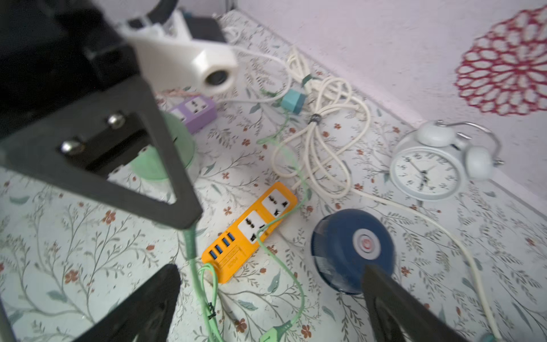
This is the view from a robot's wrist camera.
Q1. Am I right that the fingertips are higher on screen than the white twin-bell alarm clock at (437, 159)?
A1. Nope.

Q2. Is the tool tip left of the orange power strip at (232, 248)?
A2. Nope

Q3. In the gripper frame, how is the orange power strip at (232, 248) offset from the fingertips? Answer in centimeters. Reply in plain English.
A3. Measured from the fingertips in the gripper's own frame, the orange power strip at (232, 248) lies 5.6 centimeters left, 12.6 centimeters down and 12.9 centimeters forward.

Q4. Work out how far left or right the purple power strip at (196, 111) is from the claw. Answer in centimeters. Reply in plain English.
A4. The left-right offset of the purple power strip at (196, 111) with respect to the end effector is 14.9 centimeters left.

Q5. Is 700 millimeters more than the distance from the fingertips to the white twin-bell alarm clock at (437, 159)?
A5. Yep

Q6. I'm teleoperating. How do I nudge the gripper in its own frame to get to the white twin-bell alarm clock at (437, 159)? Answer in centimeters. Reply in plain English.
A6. The hand-frame displacement from the fingertips to the white twin-bell alarm clock at (437, 159) is 26.3 centimeters right, 3.8 centimeters down and 21.7 centimeters forward.

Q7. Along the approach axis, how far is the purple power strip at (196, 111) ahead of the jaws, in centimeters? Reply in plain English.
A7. The approach depth from the fingertips to the purple power strip at (196, 111) is about 31.8 centimeters.

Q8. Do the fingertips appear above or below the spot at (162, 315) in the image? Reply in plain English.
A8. The fingertips appear above the spot at (162, 315) in the image.

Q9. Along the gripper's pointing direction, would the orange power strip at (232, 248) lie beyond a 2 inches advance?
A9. Yep

